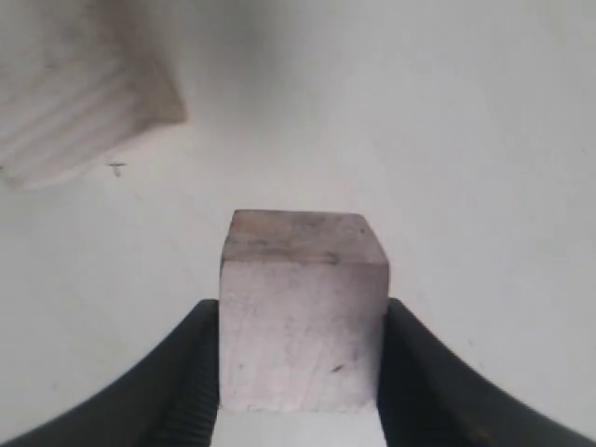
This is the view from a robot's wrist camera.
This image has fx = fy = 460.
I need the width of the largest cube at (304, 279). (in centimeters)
About 3.3 cm
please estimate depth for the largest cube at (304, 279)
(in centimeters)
About 9.1 cm
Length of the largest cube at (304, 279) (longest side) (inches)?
About 1.8 in
